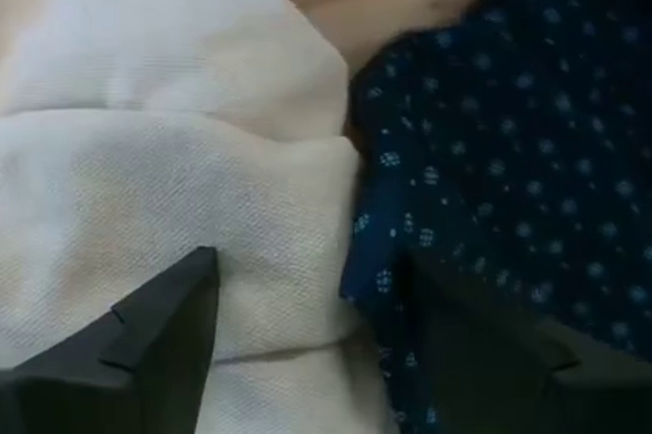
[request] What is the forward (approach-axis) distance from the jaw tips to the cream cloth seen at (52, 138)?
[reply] ~0.4 inches
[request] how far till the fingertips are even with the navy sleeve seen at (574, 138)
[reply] ~1.7 inches
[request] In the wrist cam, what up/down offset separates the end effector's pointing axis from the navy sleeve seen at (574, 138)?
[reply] 0.8 inches up
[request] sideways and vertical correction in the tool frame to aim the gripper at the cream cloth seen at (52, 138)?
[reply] 2.3 inches left, 1.1 inches up
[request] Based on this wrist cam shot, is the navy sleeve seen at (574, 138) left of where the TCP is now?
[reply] No
